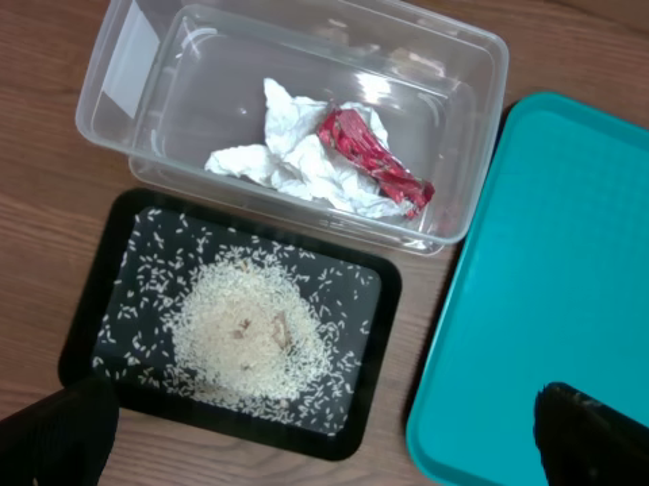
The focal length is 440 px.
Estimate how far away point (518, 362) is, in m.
0.446
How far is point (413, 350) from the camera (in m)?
0.439
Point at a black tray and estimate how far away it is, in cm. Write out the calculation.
Position in the image: (304, 438)
Endpoints: (87, 284), (378, 369)
Apparent span = sqrt((378 - 87)**2 + (369 - 284)**2) = 303 px
True span ~ 28.7 cm
Distance = focal length * true span / apparent span = 440 * 28.7 / 303 = 41.7 cm
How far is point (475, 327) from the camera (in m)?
0.445
